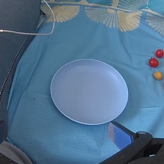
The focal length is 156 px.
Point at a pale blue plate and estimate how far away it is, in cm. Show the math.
Pixel: (89, 110)
Edge pixels: (51, 81), (127, 102)
Span in the image = sqrt((127 - 51)^2 + (102 - 81)^2) = 79 px
True span ≈ 19.5 cm
Depth = focal length * true span / span in the image = 156 * 19.5 / 79 = 38.5 cm
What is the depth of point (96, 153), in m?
0.304
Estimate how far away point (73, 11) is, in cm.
62.3
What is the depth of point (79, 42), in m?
0.505
